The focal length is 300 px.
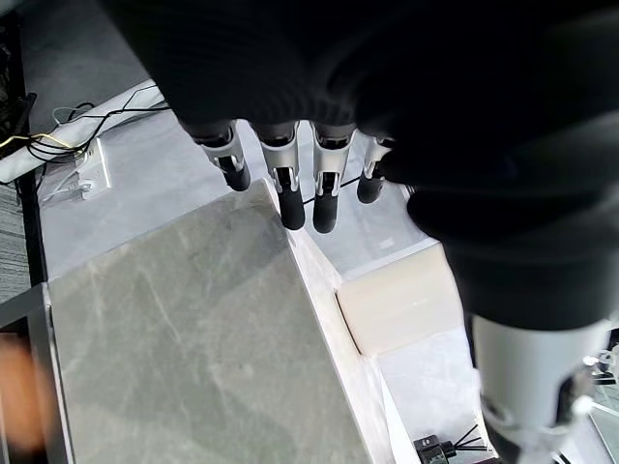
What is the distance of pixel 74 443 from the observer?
177 millimetres

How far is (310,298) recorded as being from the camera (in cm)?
17.4

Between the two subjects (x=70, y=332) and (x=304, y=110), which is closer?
(x=304, y=110)

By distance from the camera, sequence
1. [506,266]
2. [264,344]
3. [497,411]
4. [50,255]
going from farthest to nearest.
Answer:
1. [50,255]
2. [264,344]
3. [497,411]
4. [506,266]

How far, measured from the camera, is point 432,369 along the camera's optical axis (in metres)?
0.585

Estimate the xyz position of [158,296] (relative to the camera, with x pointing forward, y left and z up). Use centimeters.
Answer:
(18.9, 9.9, -2.9)

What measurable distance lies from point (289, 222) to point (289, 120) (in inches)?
3.79

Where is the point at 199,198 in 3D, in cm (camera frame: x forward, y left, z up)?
(72.3, 27.9, 12.2)

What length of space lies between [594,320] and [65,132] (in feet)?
3.376

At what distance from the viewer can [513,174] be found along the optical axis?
2.03 inches

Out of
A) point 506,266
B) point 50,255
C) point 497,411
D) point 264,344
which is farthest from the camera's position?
point 50,255

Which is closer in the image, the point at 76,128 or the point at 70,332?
the point at 70,332

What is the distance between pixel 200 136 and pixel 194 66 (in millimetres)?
65

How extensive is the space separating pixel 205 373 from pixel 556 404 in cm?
16.1

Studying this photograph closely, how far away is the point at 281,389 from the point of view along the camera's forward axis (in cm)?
16.5

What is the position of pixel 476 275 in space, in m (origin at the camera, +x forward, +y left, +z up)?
(0.072, -0.038, -0.006)

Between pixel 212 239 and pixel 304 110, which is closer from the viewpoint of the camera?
pixel 304 110

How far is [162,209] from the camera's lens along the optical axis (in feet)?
2.404

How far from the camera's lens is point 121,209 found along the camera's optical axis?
0.748m

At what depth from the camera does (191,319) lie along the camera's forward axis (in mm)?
181

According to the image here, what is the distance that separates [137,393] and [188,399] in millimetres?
32

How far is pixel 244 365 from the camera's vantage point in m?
0.171

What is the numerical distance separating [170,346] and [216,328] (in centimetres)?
3.0
